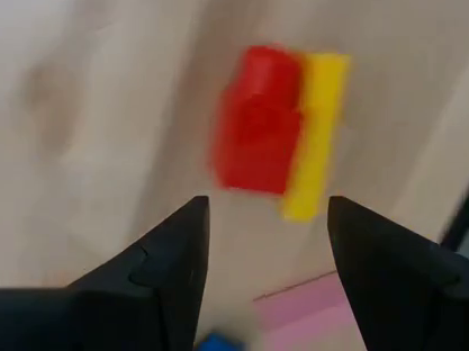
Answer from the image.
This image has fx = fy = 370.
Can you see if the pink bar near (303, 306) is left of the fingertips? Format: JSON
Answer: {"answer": false}
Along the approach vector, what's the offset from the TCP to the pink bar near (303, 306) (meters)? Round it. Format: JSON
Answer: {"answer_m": 0.08}
